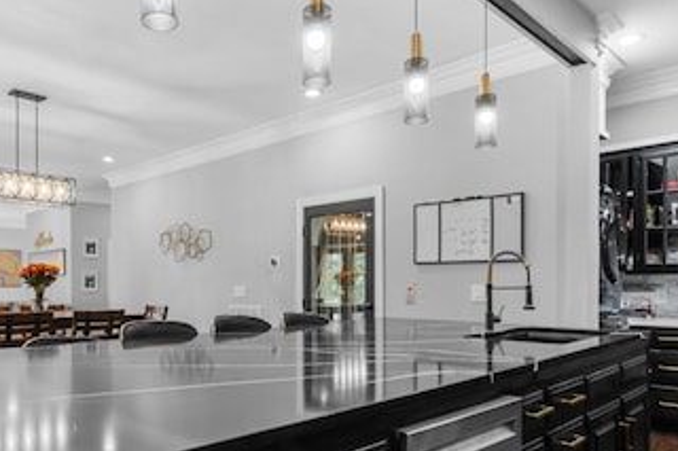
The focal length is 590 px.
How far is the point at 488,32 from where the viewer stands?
13.7 feet

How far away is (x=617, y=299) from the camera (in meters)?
5.12

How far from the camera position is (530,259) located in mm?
4336

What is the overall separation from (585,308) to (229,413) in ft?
11.4

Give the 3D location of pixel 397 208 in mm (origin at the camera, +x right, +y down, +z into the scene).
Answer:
(439, -114, 5004)

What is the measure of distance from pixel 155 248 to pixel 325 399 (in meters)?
6.34

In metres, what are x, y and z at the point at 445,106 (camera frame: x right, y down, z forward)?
(0.77, -0.87, 4.80)

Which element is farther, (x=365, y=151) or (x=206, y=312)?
(x=206, y=312)

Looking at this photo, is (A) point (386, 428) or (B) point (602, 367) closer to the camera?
(A) point (386, 428)

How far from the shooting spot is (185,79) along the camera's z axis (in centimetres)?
461

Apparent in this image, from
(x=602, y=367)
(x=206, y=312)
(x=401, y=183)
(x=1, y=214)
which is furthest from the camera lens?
(x=1, y=214)

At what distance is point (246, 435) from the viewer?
2.92 feet

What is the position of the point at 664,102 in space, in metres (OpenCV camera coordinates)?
(2.46, -0.91, 5.23)

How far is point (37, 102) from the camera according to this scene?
4.88 meters

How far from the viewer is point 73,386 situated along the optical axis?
4.07ft

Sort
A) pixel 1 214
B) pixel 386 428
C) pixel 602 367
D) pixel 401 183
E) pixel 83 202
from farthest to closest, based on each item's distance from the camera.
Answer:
pixel 1 214 → pixel 83 202 → pixel 401 183 → pixel 602 367 → pixel 386 428

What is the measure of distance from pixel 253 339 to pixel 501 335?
44.7 inches

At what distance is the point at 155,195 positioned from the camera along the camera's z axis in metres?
7.17

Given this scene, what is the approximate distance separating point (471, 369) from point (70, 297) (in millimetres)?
8843

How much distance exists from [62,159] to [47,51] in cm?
340

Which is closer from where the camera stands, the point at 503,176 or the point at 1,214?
the point at 503,176

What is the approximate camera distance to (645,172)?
5.19 m

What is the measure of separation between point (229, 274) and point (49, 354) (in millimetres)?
4451
